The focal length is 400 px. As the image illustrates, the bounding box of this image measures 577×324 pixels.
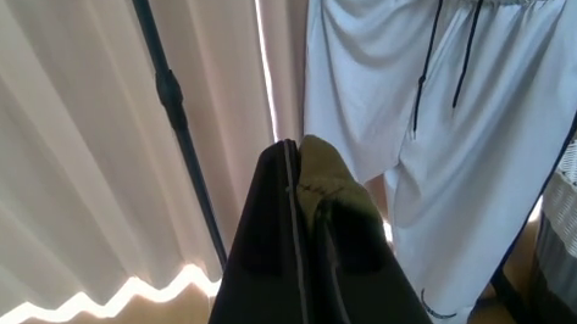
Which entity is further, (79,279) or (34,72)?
(79,279)

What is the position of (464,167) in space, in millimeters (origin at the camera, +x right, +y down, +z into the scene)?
(267, 9, 629)

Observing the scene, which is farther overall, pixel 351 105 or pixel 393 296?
pixel 351 105

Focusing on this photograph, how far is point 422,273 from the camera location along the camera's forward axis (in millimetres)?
882

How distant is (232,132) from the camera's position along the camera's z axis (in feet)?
3.105

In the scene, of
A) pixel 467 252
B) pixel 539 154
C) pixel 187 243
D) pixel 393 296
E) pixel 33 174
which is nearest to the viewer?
pixel 393 296

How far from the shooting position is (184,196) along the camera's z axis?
1017 mm

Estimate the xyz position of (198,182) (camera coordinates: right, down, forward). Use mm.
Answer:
(-170, 37, 726)

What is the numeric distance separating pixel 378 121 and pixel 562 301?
2.291ft

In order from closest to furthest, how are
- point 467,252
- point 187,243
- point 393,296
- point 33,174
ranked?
point 393,296, point 467,252, point 33,174, point 187,243

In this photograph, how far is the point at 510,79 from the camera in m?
0.501

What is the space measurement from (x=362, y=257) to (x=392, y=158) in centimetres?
68.9

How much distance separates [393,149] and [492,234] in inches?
8.33

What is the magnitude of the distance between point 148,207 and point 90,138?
285 millimetres

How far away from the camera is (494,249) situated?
26.19 inches

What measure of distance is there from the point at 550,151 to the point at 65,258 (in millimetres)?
1211

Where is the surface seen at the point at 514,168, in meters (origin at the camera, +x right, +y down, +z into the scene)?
(0.302, 0.009, 0.555)

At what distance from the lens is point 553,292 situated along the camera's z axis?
101.8 centimetres

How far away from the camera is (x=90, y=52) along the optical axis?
73.2 cm

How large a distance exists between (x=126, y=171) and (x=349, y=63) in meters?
0.576

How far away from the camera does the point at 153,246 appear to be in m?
1.152

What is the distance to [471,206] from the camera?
0.654 meters
